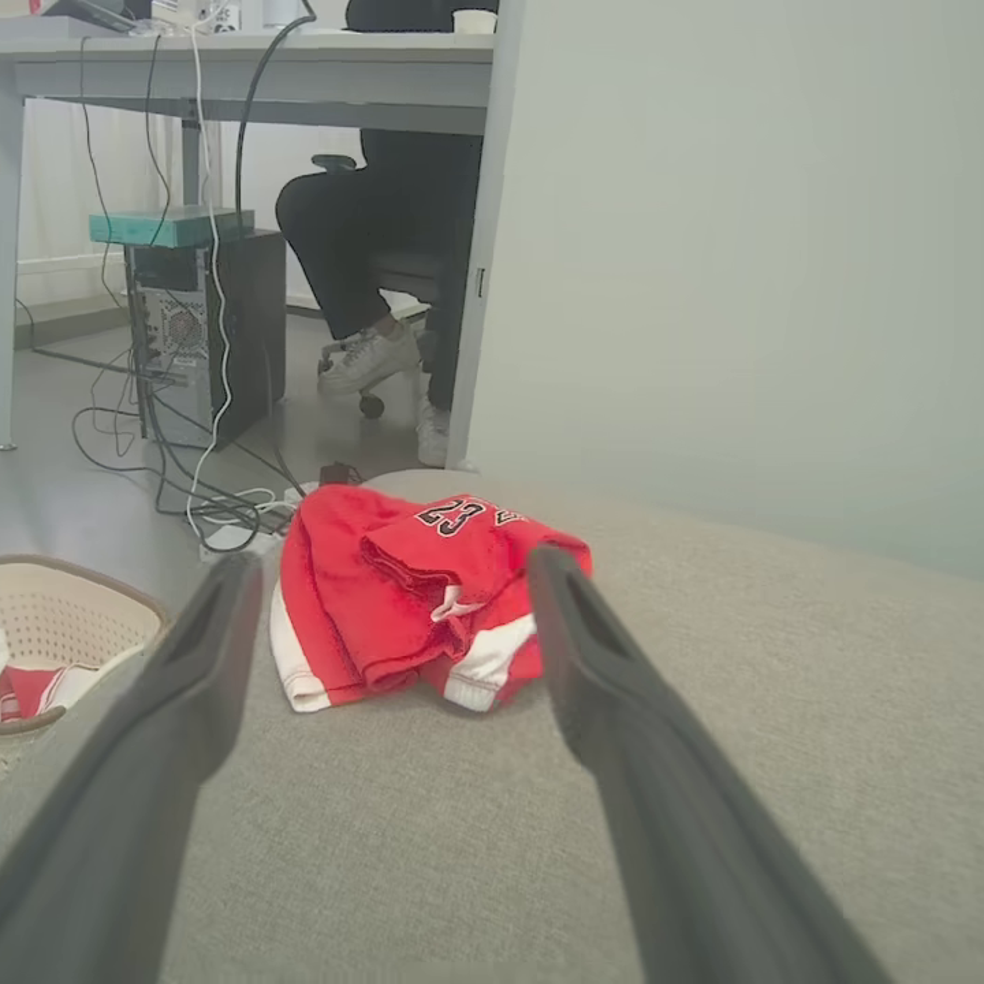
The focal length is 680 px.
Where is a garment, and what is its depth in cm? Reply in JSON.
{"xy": [402, 606], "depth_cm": 34.9}
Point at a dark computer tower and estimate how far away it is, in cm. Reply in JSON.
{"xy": [178, 343], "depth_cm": 147.0}
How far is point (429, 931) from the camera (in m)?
0.241
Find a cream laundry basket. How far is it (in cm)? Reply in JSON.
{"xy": [74, 619], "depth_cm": 82.3}
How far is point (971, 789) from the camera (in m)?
0.290
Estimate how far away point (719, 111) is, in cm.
69.2
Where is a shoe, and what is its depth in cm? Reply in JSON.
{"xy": [379, 357], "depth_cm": 185.4}
